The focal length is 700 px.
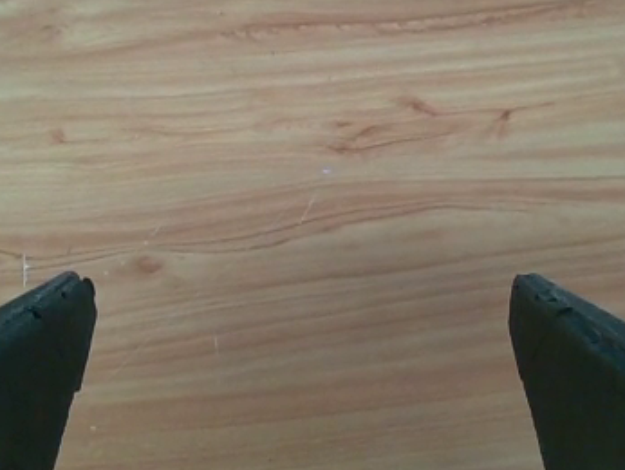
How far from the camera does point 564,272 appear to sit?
268mm

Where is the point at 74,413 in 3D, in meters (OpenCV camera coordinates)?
(-0.078, 0.059, 0.234)

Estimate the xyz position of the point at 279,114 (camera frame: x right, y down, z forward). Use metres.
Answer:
(-0.015, -0.055, 0.317)

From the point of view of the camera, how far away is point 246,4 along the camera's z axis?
0.364 m

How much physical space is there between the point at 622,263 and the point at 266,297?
0.137 meters

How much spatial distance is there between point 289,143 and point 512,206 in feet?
0.319

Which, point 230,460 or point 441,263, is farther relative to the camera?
point 441,263

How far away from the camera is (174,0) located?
14.41 inches

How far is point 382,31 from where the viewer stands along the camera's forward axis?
1.154 feet

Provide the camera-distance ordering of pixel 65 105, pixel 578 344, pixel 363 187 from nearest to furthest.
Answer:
pixel 578 344 → pixel 363 187 → pixel 65 105

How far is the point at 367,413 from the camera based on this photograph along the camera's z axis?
0.772 ft

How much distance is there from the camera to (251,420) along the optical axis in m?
0.233

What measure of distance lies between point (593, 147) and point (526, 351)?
192mm

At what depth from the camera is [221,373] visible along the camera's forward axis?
24.3 centimetres

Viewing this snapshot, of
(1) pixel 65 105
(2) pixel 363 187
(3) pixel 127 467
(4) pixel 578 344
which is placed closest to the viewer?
(4) pixel 578 344

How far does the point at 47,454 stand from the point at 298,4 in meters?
0.290

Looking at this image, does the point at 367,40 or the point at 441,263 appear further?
the point at 367,40

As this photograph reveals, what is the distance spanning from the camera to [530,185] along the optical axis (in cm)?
29.3

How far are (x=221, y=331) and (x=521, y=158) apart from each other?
0.148 metres

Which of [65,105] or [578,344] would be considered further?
[65,105]

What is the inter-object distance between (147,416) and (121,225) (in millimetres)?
82

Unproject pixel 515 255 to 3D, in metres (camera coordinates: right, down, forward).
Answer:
(0.078, 0.008, 0.273)

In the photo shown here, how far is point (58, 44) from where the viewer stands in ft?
1.132
